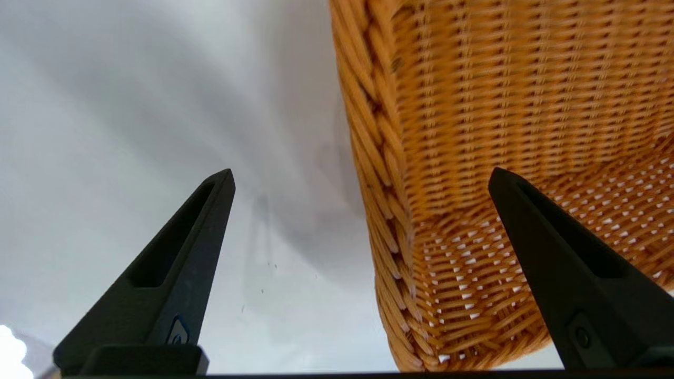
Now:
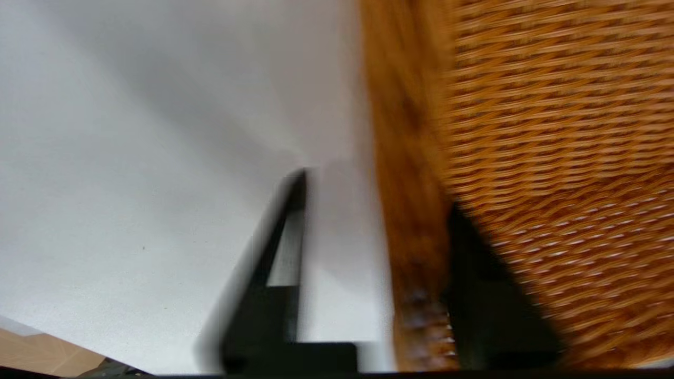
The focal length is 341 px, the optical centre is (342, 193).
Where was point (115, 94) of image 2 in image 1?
[124, 120]
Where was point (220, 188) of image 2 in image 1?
hidden
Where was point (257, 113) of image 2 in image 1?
[243, 133]
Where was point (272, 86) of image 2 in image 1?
[255, 110]
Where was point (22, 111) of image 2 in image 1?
[47, 135]
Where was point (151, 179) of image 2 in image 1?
[152, 192]
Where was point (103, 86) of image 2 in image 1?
[115, 113]
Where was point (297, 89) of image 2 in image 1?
[276, 113]
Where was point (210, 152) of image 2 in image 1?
[204, 167]
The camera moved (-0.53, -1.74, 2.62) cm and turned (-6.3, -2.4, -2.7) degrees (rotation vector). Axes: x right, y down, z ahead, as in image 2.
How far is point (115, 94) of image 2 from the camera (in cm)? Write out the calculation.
In image 1: (124, 120)
Lens distortion: small
Without the rotation = (124, 120) rotated by (6.3, 2.4, 2.7) degrees = (142, 72)
Parallax in x = 142 − 115 = 27 px
Pixels from centre = 142 − 342 = -200 px
Depth = (focal length × move right − pixels from centre × move ahead) / parallax = (341 × (-0.53) − (-200) × 2.62) / 27 = (-180.73 − (-524)) / 27 = 343.27 / 27 = 12.7 cm
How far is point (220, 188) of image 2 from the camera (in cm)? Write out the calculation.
In image 1: hidden, so can't triangulate
Depth ≈ 15.3 cm
